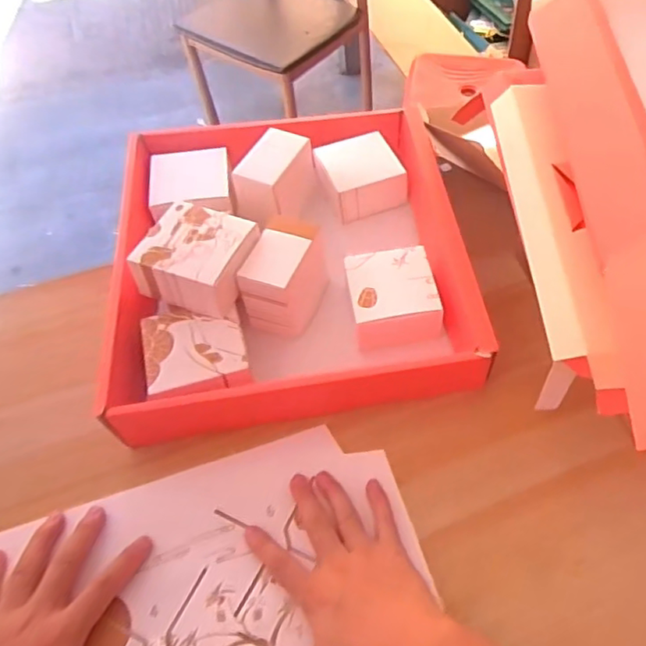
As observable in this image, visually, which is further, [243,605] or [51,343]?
[51,343]

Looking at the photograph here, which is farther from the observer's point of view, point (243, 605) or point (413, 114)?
point (413, 114)

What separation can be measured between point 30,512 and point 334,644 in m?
0.294

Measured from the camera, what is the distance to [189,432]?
1.933 ft

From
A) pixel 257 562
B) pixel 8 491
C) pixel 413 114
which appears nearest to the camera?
pixel 257 562

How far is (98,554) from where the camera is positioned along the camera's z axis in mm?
533

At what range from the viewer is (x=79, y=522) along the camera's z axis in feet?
1.822

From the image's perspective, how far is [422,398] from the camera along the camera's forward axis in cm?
59.0

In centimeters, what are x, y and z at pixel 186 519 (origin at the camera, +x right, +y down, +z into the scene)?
(-11.1, 16.6, 55.2)

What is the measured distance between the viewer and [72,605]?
497 mm

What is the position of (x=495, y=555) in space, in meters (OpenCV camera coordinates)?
(0.145, 0.191, 0.495)

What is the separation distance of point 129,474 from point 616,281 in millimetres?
457

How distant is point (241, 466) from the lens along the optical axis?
1.887ft

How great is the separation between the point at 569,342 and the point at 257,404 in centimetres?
28.4

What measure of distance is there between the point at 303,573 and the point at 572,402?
0.915ft

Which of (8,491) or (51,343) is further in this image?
(51,343)

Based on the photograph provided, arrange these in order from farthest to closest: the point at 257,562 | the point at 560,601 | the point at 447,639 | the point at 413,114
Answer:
the point at 413,114, the point at 257,562, the point at 560,601, the point at 447,639

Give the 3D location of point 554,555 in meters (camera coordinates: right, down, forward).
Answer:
(0.191, 0.190, 0.482)

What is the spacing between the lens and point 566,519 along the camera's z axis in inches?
19.49

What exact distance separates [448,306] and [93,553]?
36.9 centimetres

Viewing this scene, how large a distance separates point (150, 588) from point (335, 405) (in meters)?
0.208

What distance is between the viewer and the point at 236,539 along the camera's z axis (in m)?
0.534

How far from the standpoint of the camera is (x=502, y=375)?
58.1 centimetres
